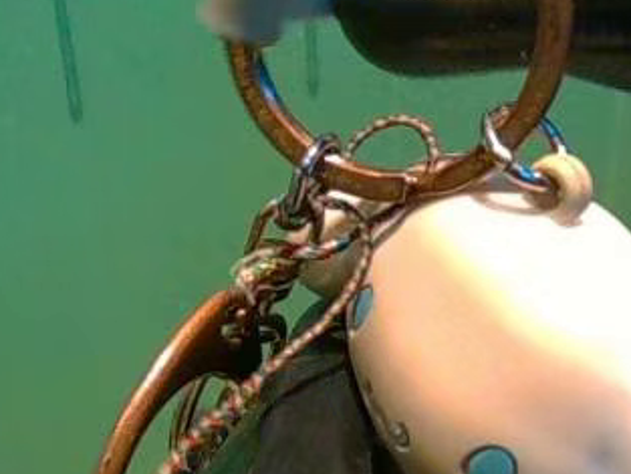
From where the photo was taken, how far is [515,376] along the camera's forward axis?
0.064 meters

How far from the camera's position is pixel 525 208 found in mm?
72

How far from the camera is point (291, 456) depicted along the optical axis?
6.6cm

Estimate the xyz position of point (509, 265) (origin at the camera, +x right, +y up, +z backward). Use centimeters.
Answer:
(1.6, -0.2, -6.8)

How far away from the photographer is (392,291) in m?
0.073

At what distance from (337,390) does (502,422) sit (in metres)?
0.016

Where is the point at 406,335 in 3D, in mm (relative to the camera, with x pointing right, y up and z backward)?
(8, -9, -71)

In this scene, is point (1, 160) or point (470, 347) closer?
point (470, 347)

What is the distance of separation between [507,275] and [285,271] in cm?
2.4

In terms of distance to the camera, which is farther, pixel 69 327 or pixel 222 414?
pixel 69 327

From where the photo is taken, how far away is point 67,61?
296 mm

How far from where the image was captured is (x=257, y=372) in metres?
0.081

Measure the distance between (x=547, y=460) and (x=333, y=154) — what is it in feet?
0.116

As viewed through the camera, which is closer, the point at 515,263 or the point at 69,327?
the point at 515,263

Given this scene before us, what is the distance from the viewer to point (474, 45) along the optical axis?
83mm

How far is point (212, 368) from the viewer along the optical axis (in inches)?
3.37

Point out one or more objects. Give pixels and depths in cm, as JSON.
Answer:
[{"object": "white dolphin charm", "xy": [531, 382], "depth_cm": 6.4}]
